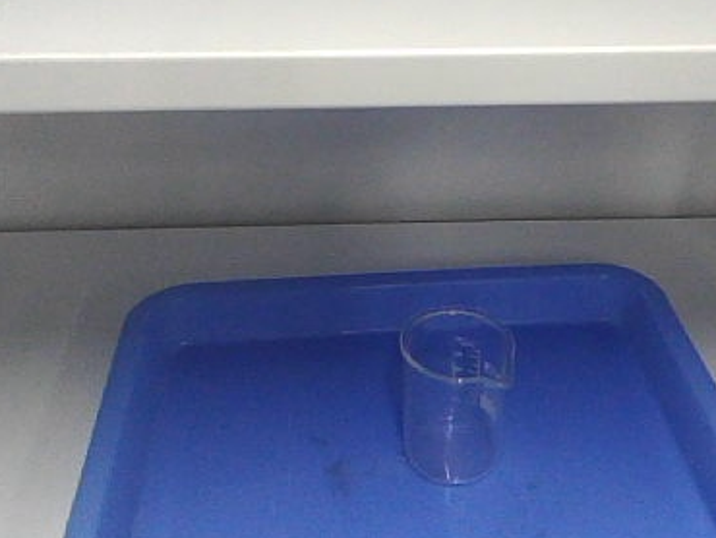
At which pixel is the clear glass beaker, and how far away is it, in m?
(451, 411), 0.531 m
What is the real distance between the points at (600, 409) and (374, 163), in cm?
26.3
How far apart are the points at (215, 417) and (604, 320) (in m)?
0.25
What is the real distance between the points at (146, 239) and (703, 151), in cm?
42.6
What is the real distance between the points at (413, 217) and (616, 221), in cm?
15.6
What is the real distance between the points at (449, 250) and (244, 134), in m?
0.17
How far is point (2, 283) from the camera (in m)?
0.66
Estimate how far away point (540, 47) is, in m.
0.30
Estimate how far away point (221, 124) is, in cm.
70.2
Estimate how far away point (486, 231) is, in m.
0.72
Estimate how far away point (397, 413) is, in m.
0.54
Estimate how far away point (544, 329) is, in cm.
61.0
